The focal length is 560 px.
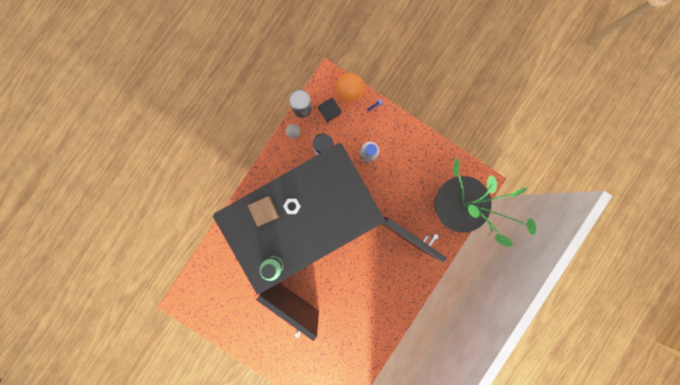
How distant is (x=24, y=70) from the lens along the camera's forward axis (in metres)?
2.130

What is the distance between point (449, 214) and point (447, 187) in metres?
0.070

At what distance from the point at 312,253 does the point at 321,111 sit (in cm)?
44.1

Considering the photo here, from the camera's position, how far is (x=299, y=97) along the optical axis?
1409 millimetres

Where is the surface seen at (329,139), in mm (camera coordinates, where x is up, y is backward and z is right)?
(133, -1408, -25)

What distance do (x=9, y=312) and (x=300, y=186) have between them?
1.529 meters

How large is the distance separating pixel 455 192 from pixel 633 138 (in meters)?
1.162

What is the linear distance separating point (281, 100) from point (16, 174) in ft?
3.430

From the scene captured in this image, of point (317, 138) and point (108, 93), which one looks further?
point (108, 93)

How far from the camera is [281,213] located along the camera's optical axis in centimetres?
123.6

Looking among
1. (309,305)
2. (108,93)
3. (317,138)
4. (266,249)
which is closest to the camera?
(266,249)

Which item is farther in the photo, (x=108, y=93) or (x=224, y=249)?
(x=108, y=93)

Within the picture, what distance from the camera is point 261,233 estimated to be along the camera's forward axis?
4.051 feet

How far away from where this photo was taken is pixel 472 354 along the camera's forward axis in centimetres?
128.0

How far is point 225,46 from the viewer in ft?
7.049

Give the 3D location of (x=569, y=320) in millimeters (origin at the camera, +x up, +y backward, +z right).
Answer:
(-495, -2157, 890)

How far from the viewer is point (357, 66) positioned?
2158 millimetres

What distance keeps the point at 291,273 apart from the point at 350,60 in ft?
3.816

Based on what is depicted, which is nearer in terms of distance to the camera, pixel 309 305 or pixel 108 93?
pixel 309 305

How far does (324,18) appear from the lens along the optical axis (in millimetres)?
2159

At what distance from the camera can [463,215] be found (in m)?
1.416

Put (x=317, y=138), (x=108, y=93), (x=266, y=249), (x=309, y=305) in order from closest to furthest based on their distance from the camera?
(x=266, y=249)
(x=317, y=138)
(x=309, y=305)
(x=108, y=93)

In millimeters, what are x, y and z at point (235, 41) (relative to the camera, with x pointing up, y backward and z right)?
(584, -2150, -404)
